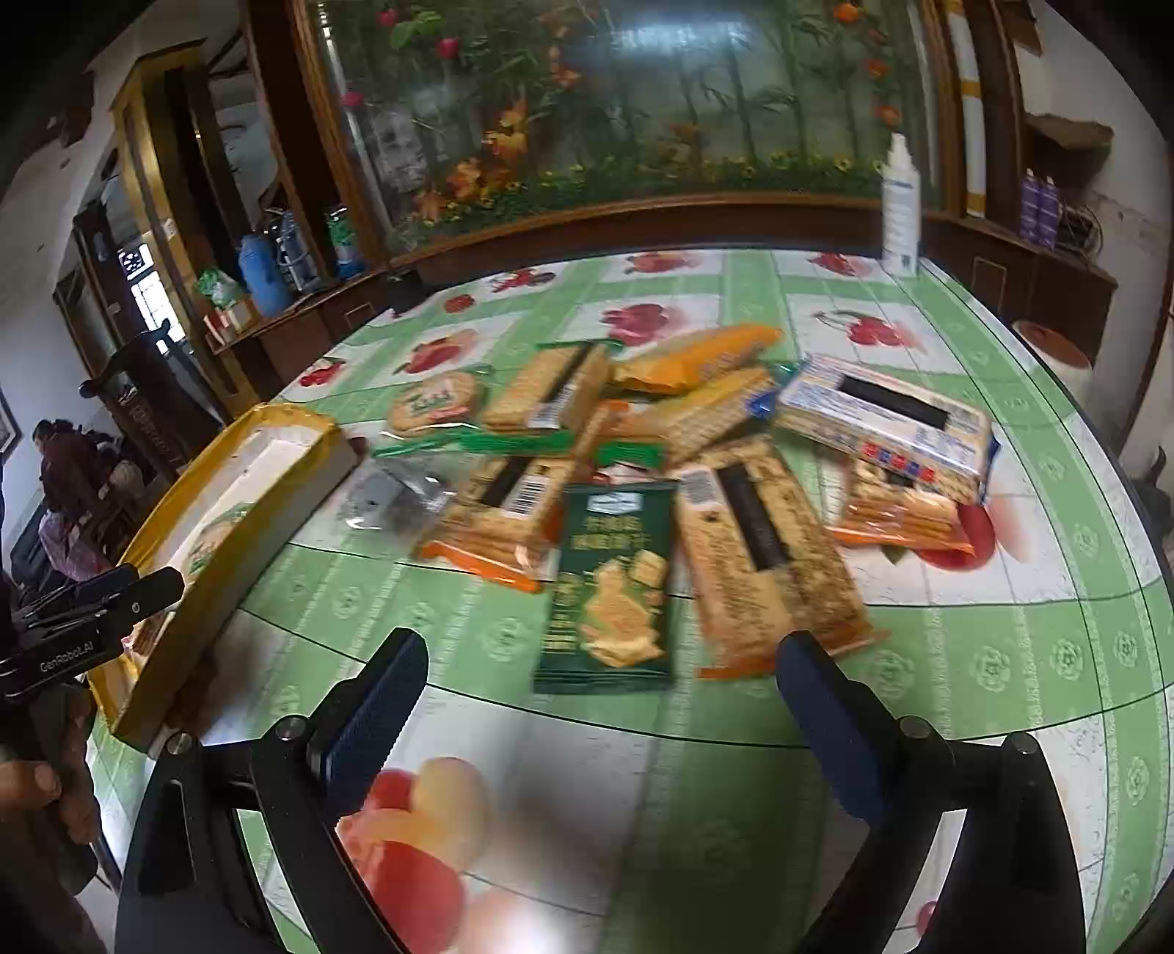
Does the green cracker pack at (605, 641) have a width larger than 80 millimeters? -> No.
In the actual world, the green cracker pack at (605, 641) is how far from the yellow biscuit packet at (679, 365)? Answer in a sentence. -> The real-world distance between the green cracker pack at (605, 641) and the yellow biscuit packet at (679, 365) is approximately 15.0 centimeters.
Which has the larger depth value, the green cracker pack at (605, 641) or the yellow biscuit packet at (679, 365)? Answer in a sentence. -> Seen from the camera, of the green cracker pack at (605, 641) and the yellow biscuit packet at (679, 365) the further one is the yellow biscuit packet.
